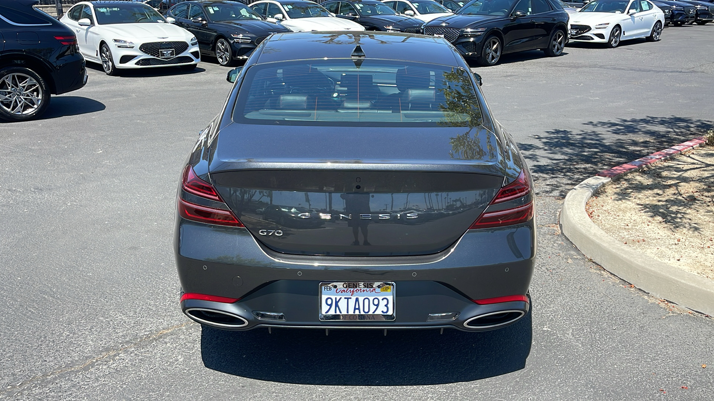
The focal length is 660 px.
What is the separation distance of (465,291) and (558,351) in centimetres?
96

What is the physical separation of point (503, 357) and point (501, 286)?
2.22 feet

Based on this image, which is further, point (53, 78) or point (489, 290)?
point (53, 78)

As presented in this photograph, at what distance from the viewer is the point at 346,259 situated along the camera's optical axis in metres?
3.16

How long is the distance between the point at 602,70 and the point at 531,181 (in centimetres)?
1358

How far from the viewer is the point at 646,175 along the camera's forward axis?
6.95 metres

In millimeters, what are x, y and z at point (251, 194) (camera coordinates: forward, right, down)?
(3129, -504, -27)

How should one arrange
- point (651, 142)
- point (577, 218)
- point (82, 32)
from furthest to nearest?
point (82, 32), point (651, 142), point (577, 218)

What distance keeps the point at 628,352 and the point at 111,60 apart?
43.3 feet

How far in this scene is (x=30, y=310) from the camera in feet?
13.7

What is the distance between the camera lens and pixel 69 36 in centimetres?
1021

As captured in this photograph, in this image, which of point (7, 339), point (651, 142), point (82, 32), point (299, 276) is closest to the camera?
point (299, 276)

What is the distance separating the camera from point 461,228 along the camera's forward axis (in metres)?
3.16

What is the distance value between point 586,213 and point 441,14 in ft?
56.1

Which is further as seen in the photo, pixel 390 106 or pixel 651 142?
pixel 651 142

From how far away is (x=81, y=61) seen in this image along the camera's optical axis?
10.3m

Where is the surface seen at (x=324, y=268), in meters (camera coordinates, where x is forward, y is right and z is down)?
(3.14, -0.15, 0.33)

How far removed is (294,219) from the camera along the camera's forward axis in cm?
311

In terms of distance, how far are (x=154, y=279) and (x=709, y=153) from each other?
21.5 ft

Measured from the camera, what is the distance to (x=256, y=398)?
3.32 meters

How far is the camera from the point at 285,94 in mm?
4066

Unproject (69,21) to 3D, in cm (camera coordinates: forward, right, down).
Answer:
(1627, -711, -444)

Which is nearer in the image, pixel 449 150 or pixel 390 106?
pixel 449 150
